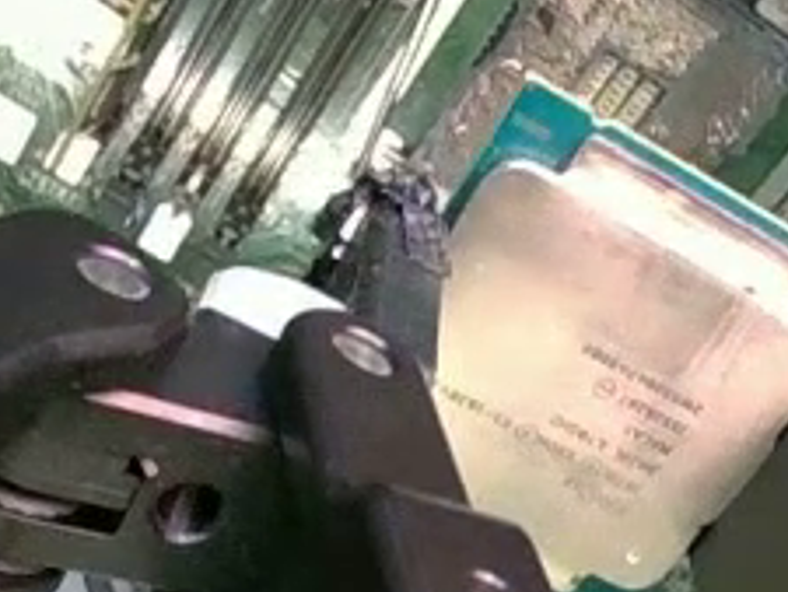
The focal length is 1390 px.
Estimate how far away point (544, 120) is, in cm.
14.2
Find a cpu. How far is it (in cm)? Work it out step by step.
Location: (625, 355)
Opposite edges: (448, 266), (763, 457)
Span in pixels = sqrt((763 - 448)^2 + (457 - 266)^2) = 368 px
Physical span ≈ 4.2 cm
Distance from the camera = focal length * physical span / span in pixels = 1390 * 4.2 / 368 = 15.9 cm
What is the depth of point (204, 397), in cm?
10.7
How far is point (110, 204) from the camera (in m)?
0.26
